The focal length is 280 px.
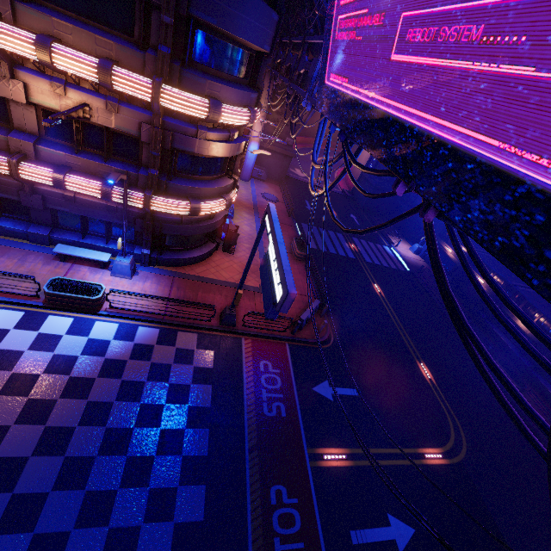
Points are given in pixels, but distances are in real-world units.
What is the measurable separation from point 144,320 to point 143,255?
4085 mm

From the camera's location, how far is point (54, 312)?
1234 cm

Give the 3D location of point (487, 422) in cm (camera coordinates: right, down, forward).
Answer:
(1283, 887, 1666)

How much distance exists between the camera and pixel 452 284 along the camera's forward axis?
2884cm

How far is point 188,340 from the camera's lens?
44.8 feet

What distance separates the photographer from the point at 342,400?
14172 millimetres

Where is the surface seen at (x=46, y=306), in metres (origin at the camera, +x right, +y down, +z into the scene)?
(-10.19, 1.36, 12.23)

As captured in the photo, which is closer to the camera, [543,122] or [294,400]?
[543,122]

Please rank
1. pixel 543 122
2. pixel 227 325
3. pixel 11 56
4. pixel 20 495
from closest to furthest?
pixel 543 122 → pixel 20 495 → pixel 11 56 → pixel 227 325

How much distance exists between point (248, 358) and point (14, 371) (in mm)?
9158

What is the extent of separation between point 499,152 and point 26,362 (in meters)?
14.9

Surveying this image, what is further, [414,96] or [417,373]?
[417,373]

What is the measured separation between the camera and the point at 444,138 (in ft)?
13.8

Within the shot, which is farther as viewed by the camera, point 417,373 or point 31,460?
point 417,373

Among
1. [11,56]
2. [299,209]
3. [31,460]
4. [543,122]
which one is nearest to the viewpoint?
[543,122]

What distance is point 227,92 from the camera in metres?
12.0

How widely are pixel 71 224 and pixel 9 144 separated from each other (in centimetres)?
439

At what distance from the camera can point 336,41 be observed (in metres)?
8.45

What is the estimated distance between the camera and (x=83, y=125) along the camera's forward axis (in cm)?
1215

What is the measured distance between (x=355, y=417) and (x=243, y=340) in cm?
686

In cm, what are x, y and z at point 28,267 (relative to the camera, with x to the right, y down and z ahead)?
(-1200, -40, 1340)

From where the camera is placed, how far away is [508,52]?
3164 millimetres

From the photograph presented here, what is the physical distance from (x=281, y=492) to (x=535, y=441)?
9.19m
